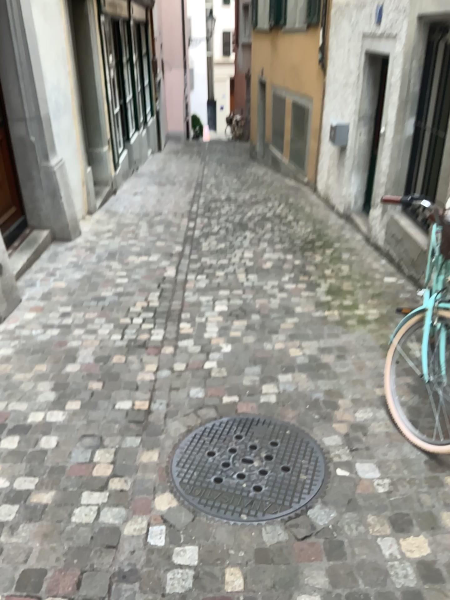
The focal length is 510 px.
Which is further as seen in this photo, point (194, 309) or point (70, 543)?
point (194, 309)

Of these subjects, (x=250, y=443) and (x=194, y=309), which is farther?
(x=194, y=309)

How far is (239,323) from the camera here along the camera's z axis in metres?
3.64

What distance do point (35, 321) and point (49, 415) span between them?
121cm

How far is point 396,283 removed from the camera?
4.25 m

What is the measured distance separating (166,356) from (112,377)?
386 millimetres

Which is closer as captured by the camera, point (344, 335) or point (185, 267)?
point (344, 335)

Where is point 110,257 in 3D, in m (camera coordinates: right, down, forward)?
(-1.12, -0.35, 4.99)

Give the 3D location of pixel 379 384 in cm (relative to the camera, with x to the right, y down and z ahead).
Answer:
(87, 51, 281)

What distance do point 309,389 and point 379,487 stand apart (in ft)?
2.63

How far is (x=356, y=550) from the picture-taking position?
1803mm

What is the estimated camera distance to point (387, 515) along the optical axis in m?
1.95

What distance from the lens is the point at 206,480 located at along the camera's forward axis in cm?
217

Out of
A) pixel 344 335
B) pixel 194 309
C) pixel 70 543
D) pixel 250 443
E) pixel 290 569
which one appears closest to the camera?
pixel 290 569

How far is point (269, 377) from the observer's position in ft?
9.71

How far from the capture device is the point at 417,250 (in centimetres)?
436

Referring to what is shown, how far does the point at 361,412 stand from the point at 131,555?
1332 millimetres

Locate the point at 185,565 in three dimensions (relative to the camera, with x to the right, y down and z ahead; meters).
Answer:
(-0.14, 0.95, 1.76)

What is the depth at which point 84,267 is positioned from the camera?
4.78 meters

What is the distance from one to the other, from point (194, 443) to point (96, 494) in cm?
52

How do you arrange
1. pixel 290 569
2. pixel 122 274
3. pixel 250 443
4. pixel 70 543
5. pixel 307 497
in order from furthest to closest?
pixel 122 274
pixel 250 443
pixel 307 497
pixel 70 543
pixel 290 569

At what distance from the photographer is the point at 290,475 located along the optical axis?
7.19 feet

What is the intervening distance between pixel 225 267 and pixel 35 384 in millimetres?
2345
